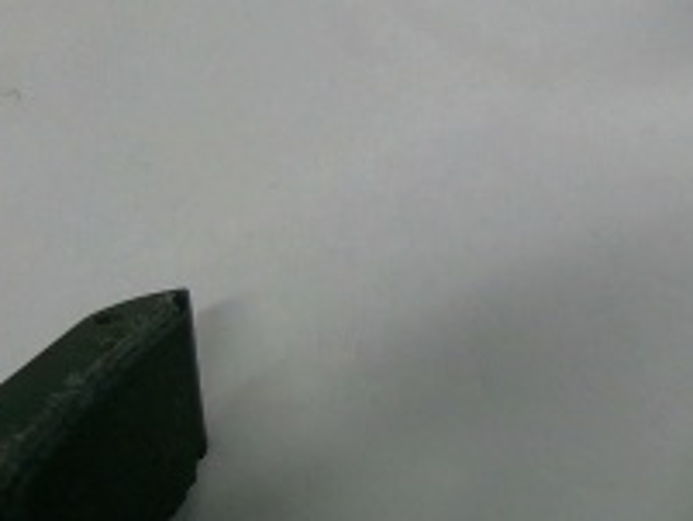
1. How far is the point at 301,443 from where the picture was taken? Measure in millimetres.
105 mm.
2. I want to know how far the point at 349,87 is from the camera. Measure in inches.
Around 5.2 in.
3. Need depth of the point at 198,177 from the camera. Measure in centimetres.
It's roughly 12.8 cm from the lens.
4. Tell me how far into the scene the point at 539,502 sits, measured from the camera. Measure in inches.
3.8 in, roughly.
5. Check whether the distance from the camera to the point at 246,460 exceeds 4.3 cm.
Yep.
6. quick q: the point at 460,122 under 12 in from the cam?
Yep.
